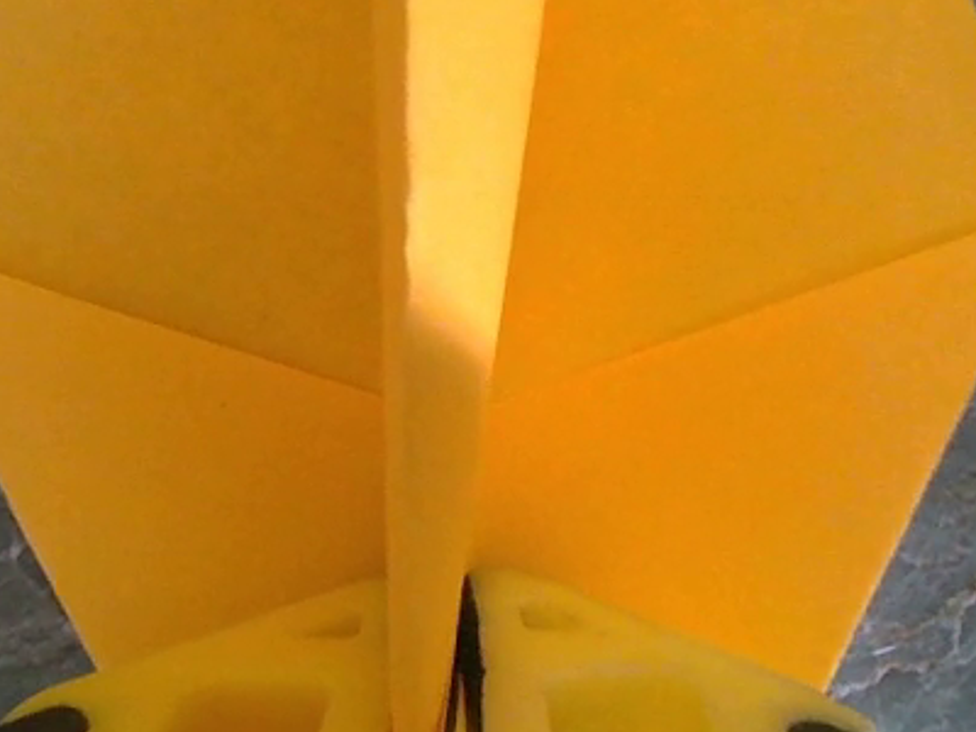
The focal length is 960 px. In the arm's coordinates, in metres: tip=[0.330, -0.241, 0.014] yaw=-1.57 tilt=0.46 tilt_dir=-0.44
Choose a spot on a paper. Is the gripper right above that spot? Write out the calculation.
Paper: pixel (618, 164)
Where the gripper would land: (427, 621)
Offset right in the image ≈ 0.015 m
Offset up in the image ≈ 0.044 m
Image right, in the arm's axes = (cos(yaw), sin(yaw)) = (cos(-1.57), sin(-1.57)) = (0.001, -1.000)
Image up, in the arm's axes = (-sin(yaw), cos(yaw)) = (1.000, 0.001)
Move = offset right × image right + offset up × image up = 0.015 × (0.001, -1.000) + 0.044 × (1.000, 0.001) = (0.044, -0.015) m
New position = tip + move = (0.330, -0.241) + (0.044, -0.015) = (0.374, -0.256) m
Length of the move = √(0.044² + (-0.015)²) = 0.046 m
Lined up (within 0.02 m)? 0.046 ≥ 0.02, so no
